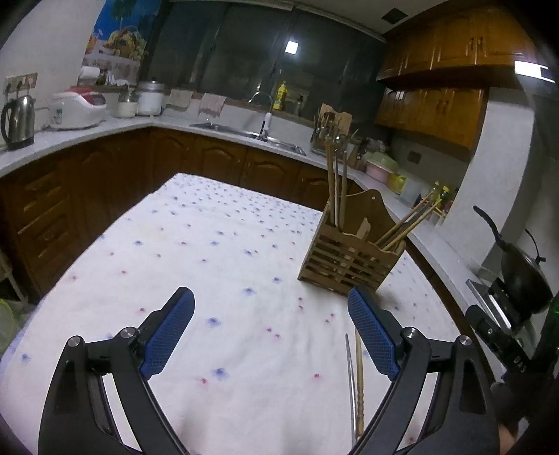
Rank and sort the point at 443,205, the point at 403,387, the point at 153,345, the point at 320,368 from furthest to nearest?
the point at 443,205 > the point at 320,368 > the point at 153,345 > the point at 403,387

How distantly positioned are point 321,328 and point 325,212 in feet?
0.563

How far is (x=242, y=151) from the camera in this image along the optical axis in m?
1.271

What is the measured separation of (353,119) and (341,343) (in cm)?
199.3

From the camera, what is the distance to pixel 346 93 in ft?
5.298

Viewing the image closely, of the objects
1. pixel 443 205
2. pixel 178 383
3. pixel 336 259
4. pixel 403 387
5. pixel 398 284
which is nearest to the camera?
pixel 403 387

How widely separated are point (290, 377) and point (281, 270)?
198mm

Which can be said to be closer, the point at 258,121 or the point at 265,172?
the point at 265,172

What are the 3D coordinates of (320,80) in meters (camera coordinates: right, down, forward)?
(0.468, -1.359, 1.584)

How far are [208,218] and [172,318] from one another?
385 mm

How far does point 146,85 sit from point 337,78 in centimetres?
165.5

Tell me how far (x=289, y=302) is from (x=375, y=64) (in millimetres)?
2296

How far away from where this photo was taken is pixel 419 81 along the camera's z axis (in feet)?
3.111

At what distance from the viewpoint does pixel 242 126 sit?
1672mm

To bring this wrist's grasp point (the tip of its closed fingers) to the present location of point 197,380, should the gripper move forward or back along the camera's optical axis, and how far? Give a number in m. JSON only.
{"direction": "forward", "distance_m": 0.043}

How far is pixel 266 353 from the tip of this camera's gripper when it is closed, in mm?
151

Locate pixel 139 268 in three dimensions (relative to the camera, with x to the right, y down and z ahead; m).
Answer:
(-0.190, 0.056, 0.273)

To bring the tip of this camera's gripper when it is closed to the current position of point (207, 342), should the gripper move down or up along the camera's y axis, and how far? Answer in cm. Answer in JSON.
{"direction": "down", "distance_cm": 9.6}

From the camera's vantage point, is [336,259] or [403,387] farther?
[336,259]

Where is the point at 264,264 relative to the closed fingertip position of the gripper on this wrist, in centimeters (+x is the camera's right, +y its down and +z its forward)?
(-0.8, 2.6, 24.6)

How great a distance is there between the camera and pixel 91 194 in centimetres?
82.3

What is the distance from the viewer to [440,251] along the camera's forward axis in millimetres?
614

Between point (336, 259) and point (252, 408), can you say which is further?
point (336, 259)

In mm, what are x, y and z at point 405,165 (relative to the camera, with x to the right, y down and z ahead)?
(1172, -559, 1531)

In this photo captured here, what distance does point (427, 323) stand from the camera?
33.5 centimetres

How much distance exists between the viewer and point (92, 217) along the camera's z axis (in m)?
0.877

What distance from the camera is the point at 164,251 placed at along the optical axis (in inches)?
12.67
